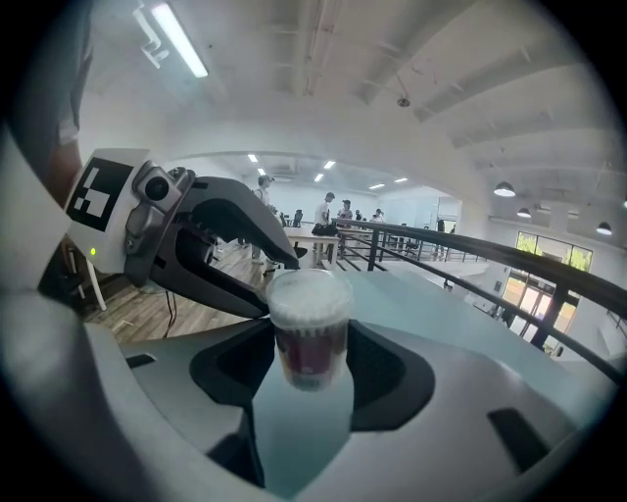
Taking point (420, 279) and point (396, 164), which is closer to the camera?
point (420, 279)

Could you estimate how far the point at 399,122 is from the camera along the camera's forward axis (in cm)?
248.9

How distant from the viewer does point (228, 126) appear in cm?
215.9

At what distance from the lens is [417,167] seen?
2.832 m

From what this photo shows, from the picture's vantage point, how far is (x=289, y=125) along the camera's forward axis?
2320 millimetres

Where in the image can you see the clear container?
(310, 337)

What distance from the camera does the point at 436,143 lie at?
8.827 ft

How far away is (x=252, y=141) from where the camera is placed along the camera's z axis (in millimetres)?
2312

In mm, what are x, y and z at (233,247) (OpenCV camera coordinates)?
(-2250, 24, 3854)

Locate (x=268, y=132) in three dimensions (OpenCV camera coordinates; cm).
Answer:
(-84.2, -213.8, 231.0)

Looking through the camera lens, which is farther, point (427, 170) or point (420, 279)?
point (427, 170)

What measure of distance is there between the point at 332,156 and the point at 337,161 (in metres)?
0.149

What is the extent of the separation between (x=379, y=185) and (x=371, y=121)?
3.389m

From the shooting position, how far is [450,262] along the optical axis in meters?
3.927

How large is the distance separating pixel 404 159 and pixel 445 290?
339.7cm

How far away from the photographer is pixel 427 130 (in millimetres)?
2581

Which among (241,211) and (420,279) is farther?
(420,279)

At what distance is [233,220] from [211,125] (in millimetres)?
3689
